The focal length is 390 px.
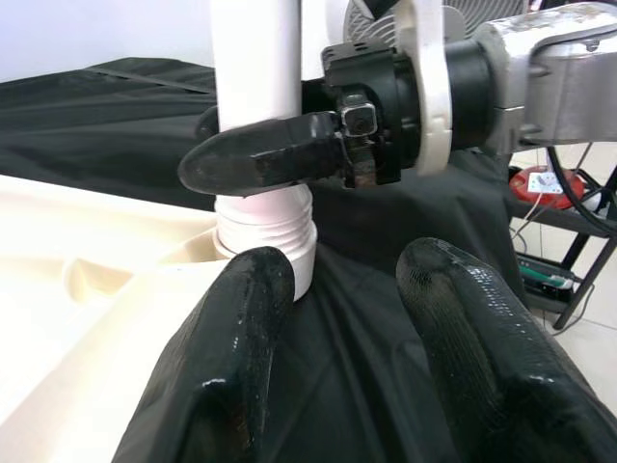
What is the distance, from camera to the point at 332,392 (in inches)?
7.65

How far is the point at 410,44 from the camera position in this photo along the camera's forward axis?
14.1cm

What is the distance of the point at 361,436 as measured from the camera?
17.6 centimetres

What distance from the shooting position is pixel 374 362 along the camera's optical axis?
0.686 ft

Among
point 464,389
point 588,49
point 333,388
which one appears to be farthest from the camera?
point 333,388

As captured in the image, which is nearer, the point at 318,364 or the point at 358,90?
the point at 358,90

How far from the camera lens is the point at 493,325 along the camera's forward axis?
0.06 meters

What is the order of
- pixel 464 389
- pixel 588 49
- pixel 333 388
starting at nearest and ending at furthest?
pixel 464 389
pixel 588 49
pixel 333 388

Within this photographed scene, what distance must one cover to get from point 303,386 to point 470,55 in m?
0.17

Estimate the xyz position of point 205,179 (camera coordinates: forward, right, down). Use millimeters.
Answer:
(154, -41, -20)

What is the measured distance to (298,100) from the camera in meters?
0.17

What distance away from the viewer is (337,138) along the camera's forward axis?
144 mm

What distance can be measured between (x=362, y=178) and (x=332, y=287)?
0.375 ft

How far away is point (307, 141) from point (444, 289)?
0.284 feet

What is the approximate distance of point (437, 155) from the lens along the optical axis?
154 mm

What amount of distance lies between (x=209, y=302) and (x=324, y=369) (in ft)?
0.49

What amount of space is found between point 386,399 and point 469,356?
14.4cm

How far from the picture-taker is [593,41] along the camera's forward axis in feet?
0.45

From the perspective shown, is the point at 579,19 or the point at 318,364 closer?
the point at 579,19

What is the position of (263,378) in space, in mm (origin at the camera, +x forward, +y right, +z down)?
(69, -8, 26)

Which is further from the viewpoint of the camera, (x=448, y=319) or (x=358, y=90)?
(x=358, y=90)

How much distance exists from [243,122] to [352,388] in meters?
0.14

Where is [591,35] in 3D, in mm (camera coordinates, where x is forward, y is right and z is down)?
(136, 98, -68)
